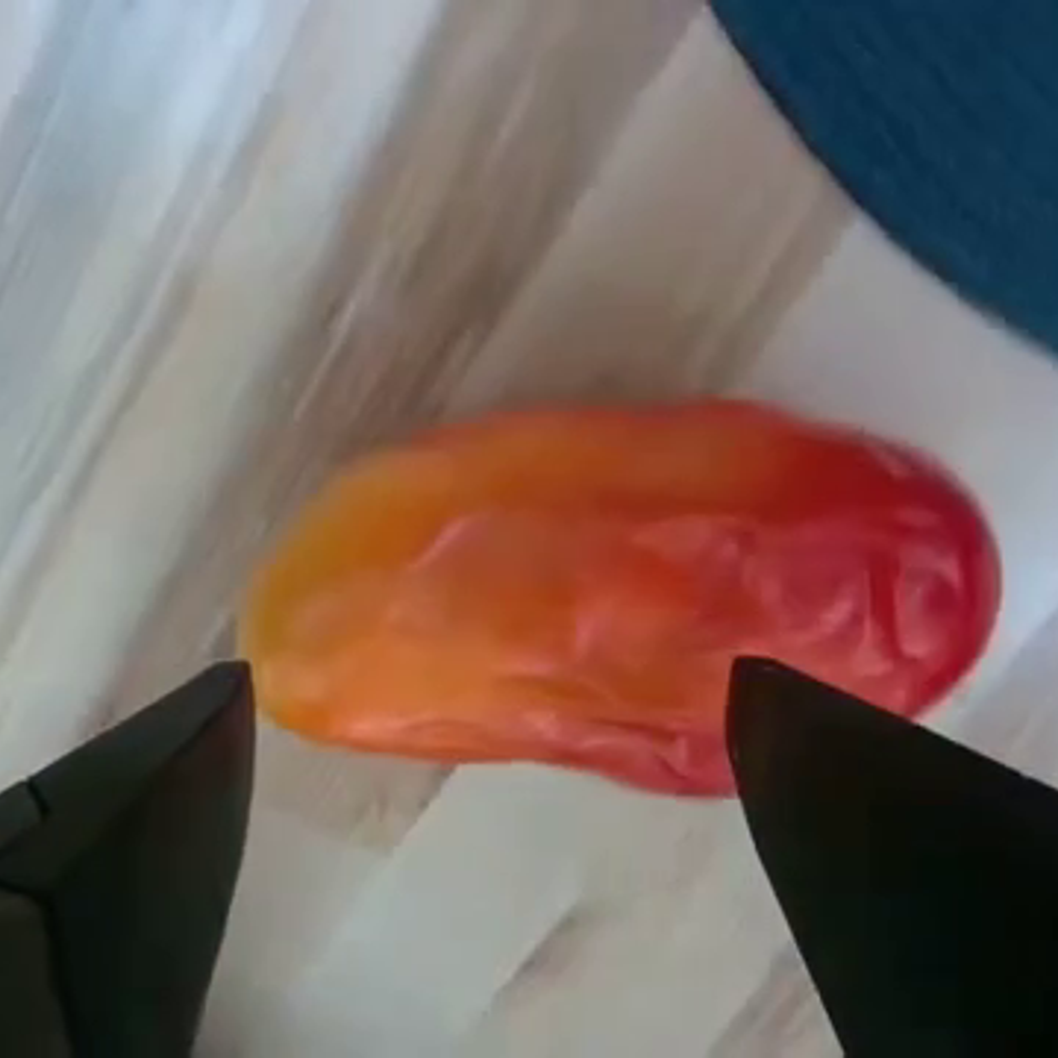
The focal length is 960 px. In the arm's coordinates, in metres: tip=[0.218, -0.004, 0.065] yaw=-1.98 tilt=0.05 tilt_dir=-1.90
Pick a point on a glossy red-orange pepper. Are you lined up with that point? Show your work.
Glossy red-orange pepper: at (521, 586)
Spot straight below the gripper: (456, 573)
Error right in the picture ≈ 0.010 m
Error up in the picture ≈ -0.002 m
Picture right, in the arm's axes = (cos(yaw), sin(yaw)) = (cos(-1.98), sin(-1.98)) = (-0.398, -0.917)
Picture up, in the arm's axes = (-sin(yaw), cos(yaw)) = (0.917, -0.398)
Move = error right * picture right + error up * picture up = 0.010 * (-0.398, -0.917) + (-0.002) * (0.917, -0.398) = (-0.006, -0.008) m
Target = tip + move = (0.218, -0.004) + (-0.006, -0.008) = (0.212, -0.012) m
Length of the move = sqrt((-0.006)^2 + (-0.008)^2) = 0.010 m
Lined up (within 0.02 m)? 0.010 < 0.02, so yes
